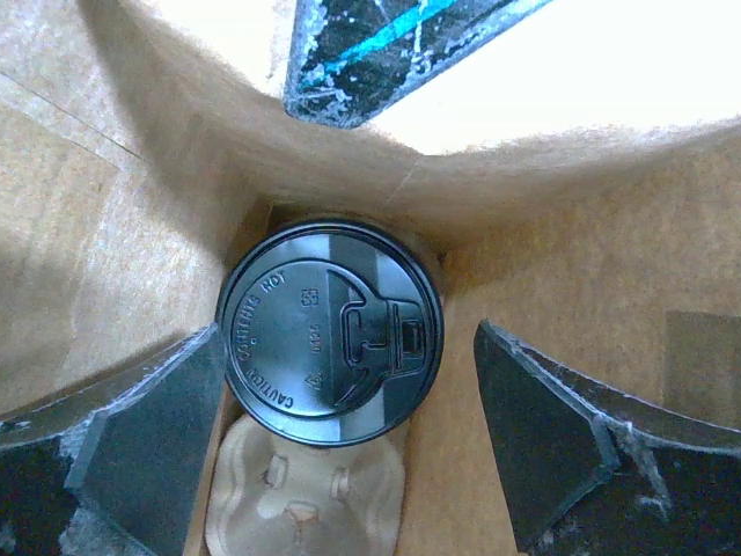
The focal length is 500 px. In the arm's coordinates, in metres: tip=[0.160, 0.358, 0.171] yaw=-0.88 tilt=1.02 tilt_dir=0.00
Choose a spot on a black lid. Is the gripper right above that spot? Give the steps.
Black lid: at (327, 307)
Where the gripper would land: (270, 314)
Offset right in the picture ≈ 0.016 m
Offset up in the picture ≈ 0.002 m
Picture right, in the arm's axes = (cos(yaw), sin(yaw)) = (cos(-0.88), sin(-0.88)) = (0.637, -0.771)
Picture up, in the arm's axes = (-sin(yaw), cos(yaw)) = (0.771, 0.637)
Move = offset right · picture right + offset up · picture up = 0.016 · (0.637, -0.771) + 0.002 · (0.771, 0.637) = (0.012, -0.011) m
New position = tip + move = (0.160, 0.358) + (0.012, -0.011) = (0.172, 0.347) m
Distance to move = √(0.012² + (-0.011)²) = 0.016 m
Lined up (within 0.02 m)? 0.016 < 0.02, so yes
